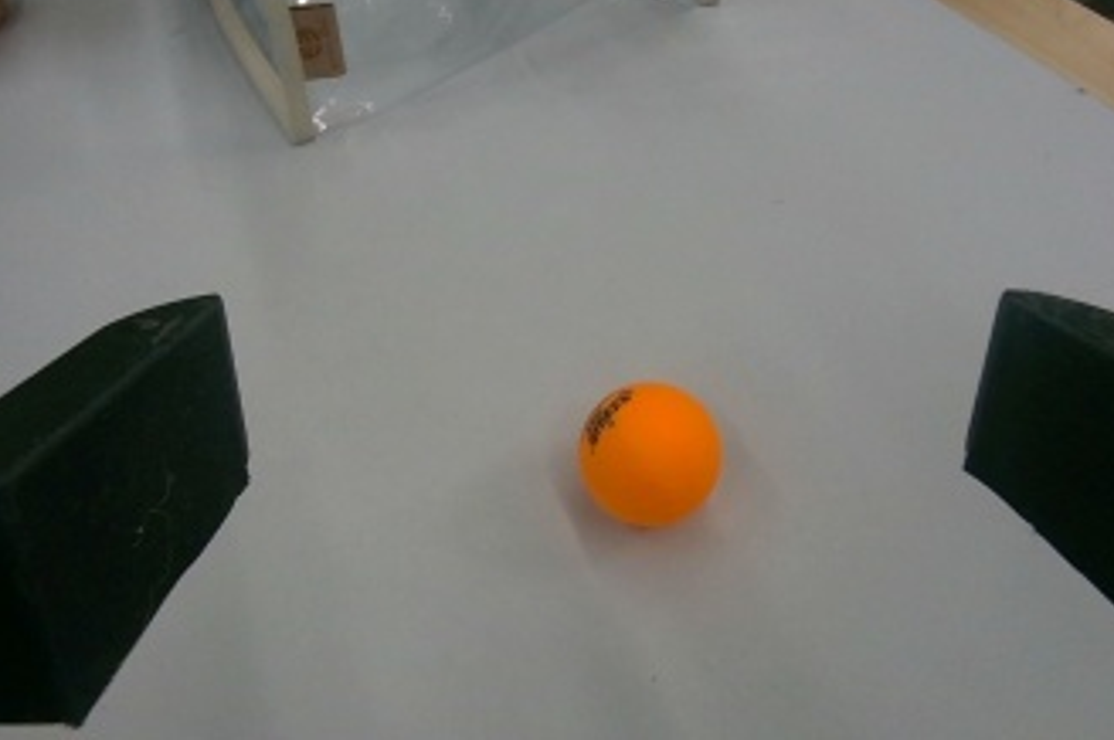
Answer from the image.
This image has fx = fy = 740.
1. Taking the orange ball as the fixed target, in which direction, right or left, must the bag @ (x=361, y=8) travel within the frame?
right
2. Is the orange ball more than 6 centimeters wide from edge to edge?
no
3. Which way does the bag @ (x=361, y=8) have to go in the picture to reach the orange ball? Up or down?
down
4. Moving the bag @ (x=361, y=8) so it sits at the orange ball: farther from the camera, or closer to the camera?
closer
